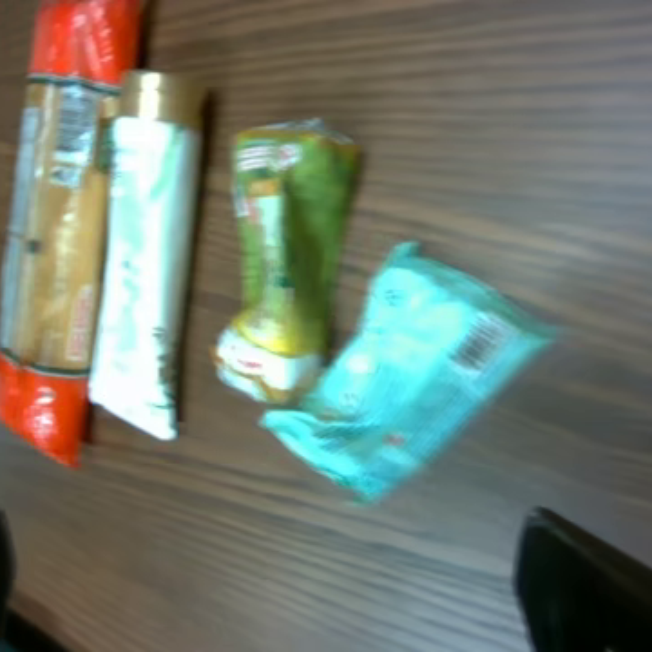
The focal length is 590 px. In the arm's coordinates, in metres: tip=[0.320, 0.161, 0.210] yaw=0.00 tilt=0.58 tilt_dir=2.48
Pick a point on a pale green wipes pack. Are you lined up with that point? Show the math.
Pale green wipes pack: pixel (444, 343)
Spot straight below the gripper: (459, 369)
Gap right in the image ~ -0.008 m
Gap up in the image ~ 0.012 m
Image right, in the arm's axes = (cos(yaw), sin(yaw)) = (cos(0.00), sin(0.00)) = (1.000, 0.000)
Image up, in the arm's axes = (-sin(yaw), cos(yaw)) = (0.000, 1.000)
Move = gap right * image right + gap up * image up = -0.008 * (1.000, 0.000) + 0.012 * (0.000, 1.000) = (-0.008, 0.012) m
New position = tip + move = (0.320, 0.161) + (-0.008, 0.012) = (0.312, 0.173) m
Distance to move = sqrt((-0.008)**2 + 0.012**2) = 0.014 m
Lined up (within 0.02 m)? 0.014 < 0.02, so yes
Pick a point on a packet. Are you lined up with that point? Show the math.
Packet: pixel (296, 160)
Spot straight below the gripper: (459, 369)
Gap right in the image ~ -0.073 m
Gap up in the image ~ 0.096 m
Image right, in the arm's axes = (cos(yaw), sin(yaw)) = (cos(0.00), sin(0.00)) = (1.000, 0.000)
Image up, in the arm's axes = (-sin(yaw), cos(yaw)) = (0.000, 1.000)
Move = gap right * image right + gap up * image up = -0.073 * (1.000, 0.000) + 0.096 * (0.000, 1.000) = (-0.073, 0.096) m
New position = tip + move = (0.320, 0.161) + (-0.073, 0.096) = (0.247, 0.257) m
Distance to move = sqrt((-0.073)**2 + 0.096**2) = 0.121 m
Lined up (within 0.02 m)? 0.121 >= 0.02, so no
